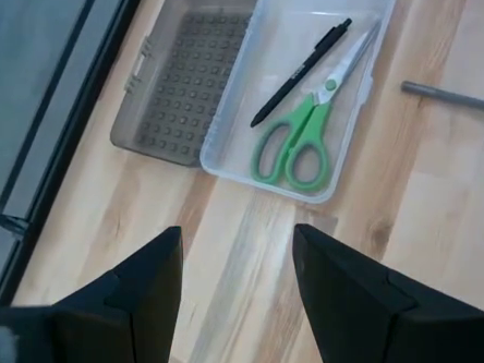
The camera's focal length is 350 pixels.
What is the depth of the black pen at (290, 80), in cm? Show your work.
Actual size ≈ 14.2 cm
Opposite edges: (251, 123), (349, 18)
Size in pixels = √((349 − 251)² + (123 − 18)²) = 144 px
Depth = focal length × actual size / size in pixels = 350 × 14.2 / 144 = 34.5 cm
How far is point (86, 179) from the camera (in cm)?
46.7
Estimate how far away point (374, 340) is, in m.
0.064
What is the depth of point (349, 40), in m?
0.352
